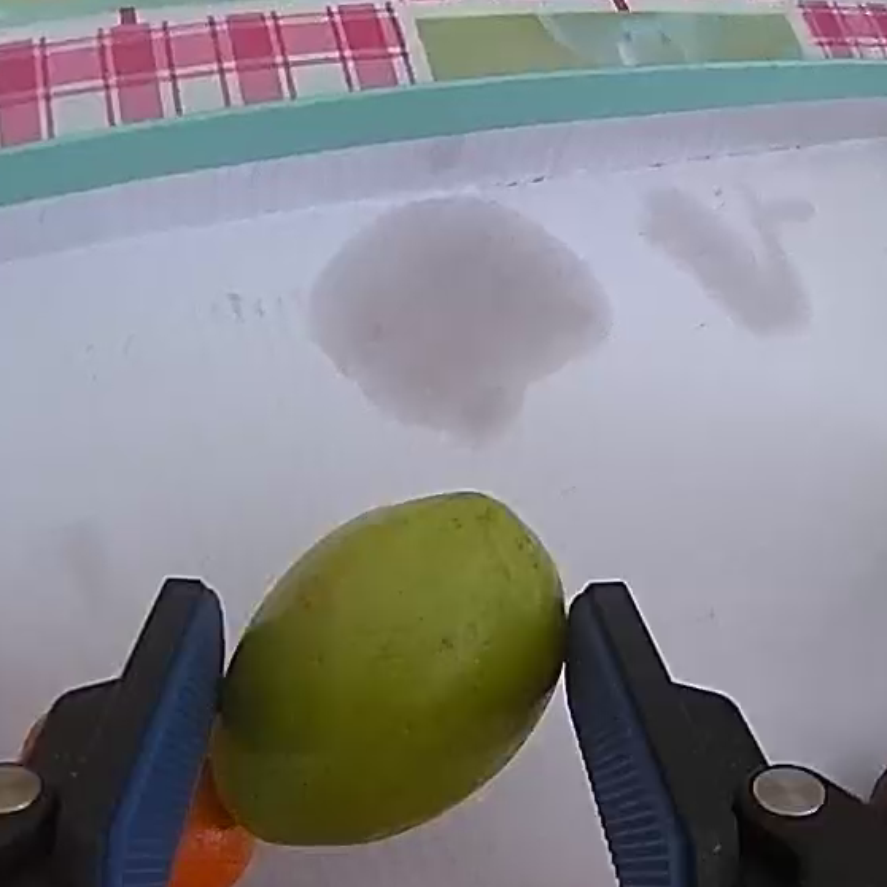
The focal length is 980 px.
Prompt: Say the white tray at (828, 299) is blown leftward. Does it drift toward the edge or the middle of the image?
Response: the middle

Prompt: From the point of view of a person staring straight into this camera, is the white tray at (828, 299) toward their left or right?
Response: left

